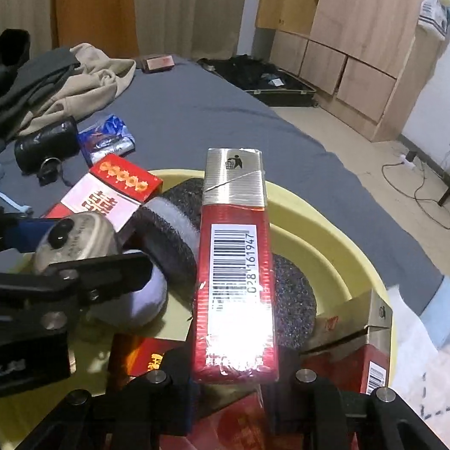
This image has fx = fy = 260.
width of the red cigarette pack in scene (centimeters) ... 2.5
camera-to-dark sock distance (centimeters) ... 14.0
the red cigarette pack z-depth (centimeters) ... 8.5
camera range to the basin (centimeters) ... 16.5
